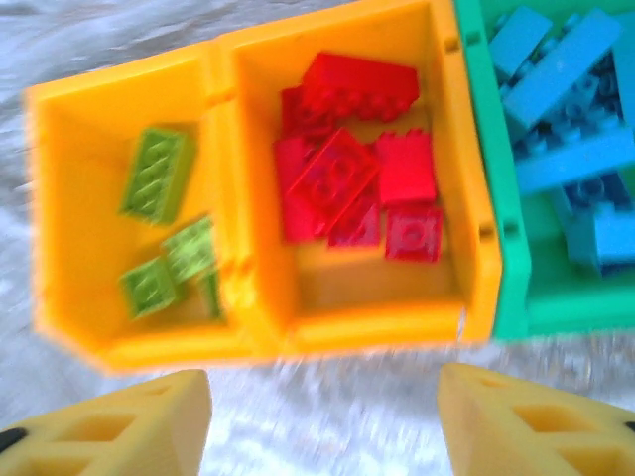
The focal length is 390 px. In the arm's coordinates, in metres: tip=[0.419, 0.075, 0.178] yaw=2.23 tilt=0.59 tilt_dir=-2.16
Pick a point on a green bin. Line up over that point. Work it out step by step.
Green bin: at (510, 298)
Going straight down, the gripper lands at: (369, 328)
Error right in the image ~ 0.067 m
Error up in the image ~ 0.015 m
Image right, in the arm's axes = (cos(yaw), sin(yaw)) = (cos(2.23), sin(2.23)) = (-0.612, 0.790)
Image up, in the arm's axes = (-sin(yaw), cos(yaw)) = (-0.790, -0.612)
Move = error right * image right + error up * image up = 0.067 * (-0.612, 0.790) + 0.015 * (-0.790, -0.612) = (-0.053, 0.044) m
New position = tip + move = (0.419, 0.075) + (-0.053, 0.044) = (0.366, 0.119) m
Length of the move = sqrt((-0.053)**2 + 0.044**2) = 0.069 m
Lined up before moving (within 0.02 m)? 0.069 >= 0.02, so no
